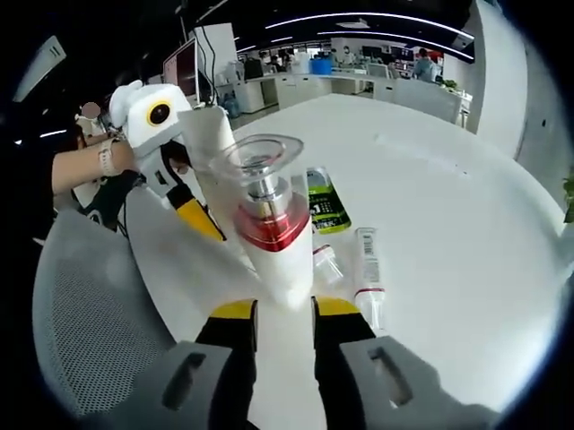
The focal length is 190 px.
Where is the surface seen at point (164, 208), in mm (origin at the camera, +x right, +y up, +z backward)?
(-254, 12, -340)

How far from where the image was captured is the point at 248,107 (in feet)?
10.419

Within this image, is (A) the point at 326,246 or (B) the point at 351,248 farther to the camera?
(B) the point at 351,248

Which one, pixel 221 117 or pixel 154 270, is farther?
pixel 154 270

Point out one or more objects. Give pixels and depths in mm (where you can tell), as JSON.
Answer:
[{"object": "table", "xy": [448, 206]}, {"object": "pump bottle", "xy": [273, 242], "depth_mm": 93}]

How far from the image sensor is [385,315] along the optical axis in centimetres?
15.7

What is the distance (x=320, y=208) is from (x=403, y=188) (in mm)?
162

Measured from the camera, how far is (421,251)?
0.654 ft

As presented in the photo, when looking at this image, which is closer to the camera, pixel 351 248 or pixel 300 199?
pixel 300 199

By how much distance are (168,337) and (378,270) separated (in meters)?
0.258

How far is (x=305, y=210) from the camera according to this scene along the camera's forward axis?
0.337 ft

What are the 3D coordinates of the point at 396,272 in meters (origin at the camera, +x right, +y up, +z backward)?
(0.132, -0.070, -0.188)

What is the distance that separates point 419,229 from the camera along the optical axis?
0.223 metres

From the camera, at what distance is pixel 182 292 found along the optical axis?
0.205 meters

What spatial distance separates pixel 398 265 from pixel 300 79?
2795 millimetres

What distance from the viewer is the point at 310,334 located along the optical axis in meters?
0.159

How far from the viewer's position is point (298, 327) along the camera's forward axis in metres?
0.166

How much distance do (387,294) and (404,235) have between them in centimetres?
9.3
